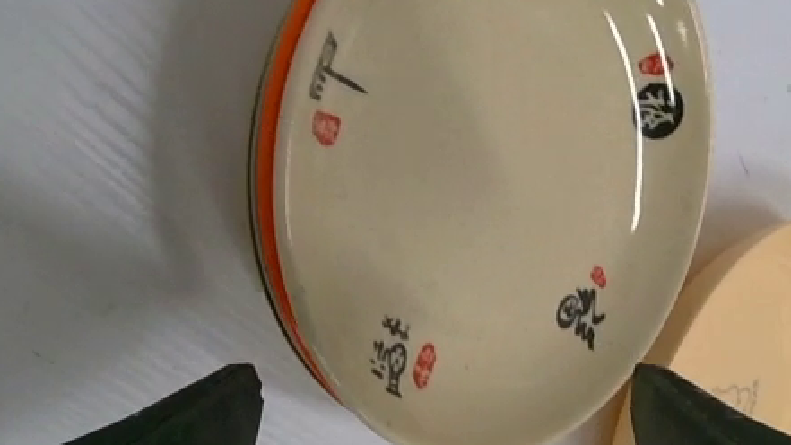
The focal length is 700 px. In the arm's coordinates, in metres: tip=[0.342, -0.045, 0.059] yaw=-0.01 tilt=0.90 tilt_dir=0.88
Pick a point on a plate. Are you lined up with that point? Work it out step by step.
Plate: at (481, 153)
Going straight down, the gripper lands at: (375, 350)
Offset right in the picture ≈ 0.043 m
Offset up in the picture ≈ 0.045 m
Picture right, in the arm's axes = (cos(yaw), sin(yaw)) = (cos(-0.01), sin(-0.01)) = (1.000, -0.010)
Picture up, in the arm's axes = (-sin(yaw), cos(yaw)) = (0.010, 1.000)
Move = offset right × picture right + offset up × picture up = 0.043 × (1.000, -0.010) + 0.045 × (0.010, 1.000) = (0.043, 0.045) m
Goal = tip + move = (0.342, -0.045) + (0.043, 0.045) = (0.385, 0.000) m
Length of the move = √(0.043² + 0.045²) = 0.062 m
Lined up (within 0.02 m)? 0.062 ≥ 0.02, so no
